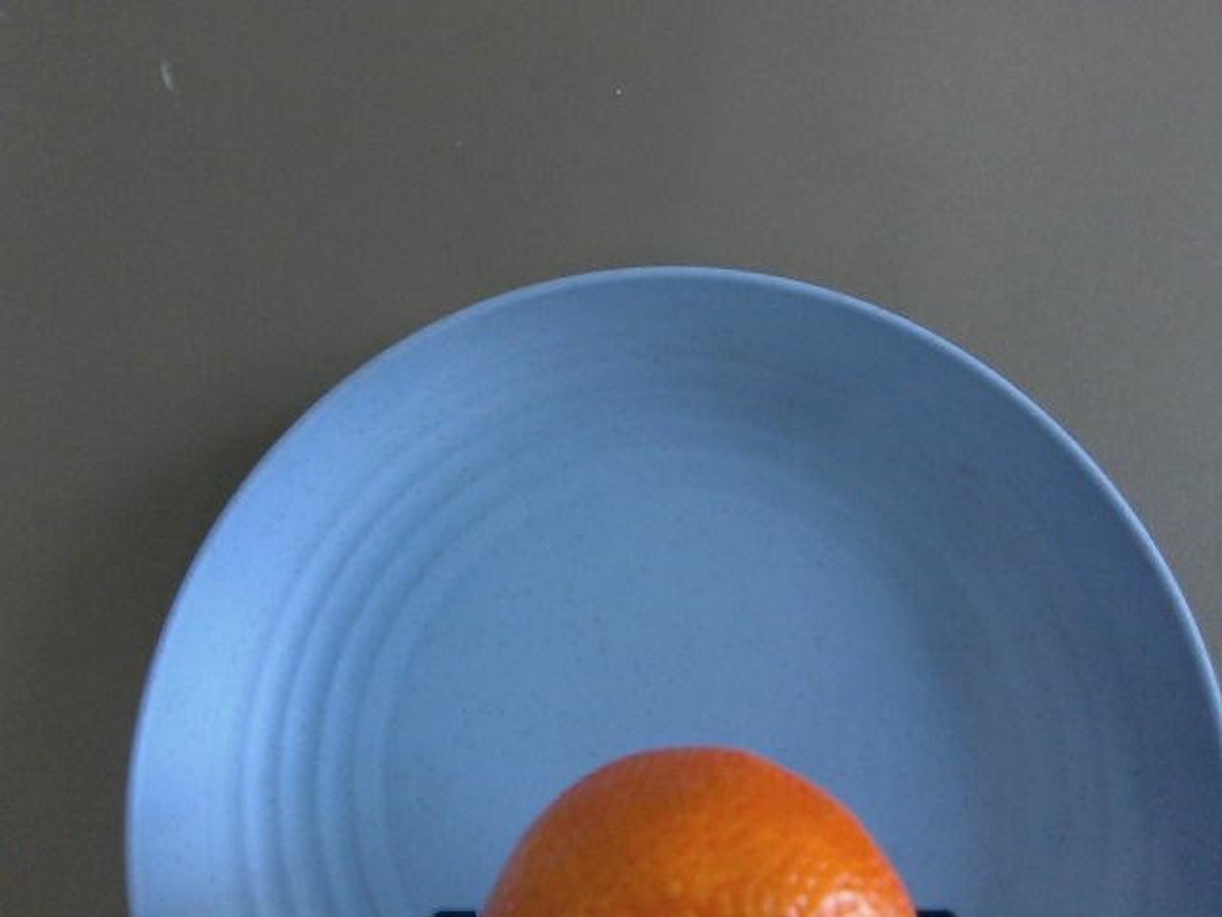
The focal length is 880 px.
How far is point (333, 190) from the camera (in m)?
0.237
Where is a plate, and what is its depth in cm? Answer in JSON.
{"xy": [642, 507], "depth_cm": 21.4}
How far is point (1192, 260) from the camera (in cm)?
22.5
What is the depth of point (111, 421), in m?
0.229
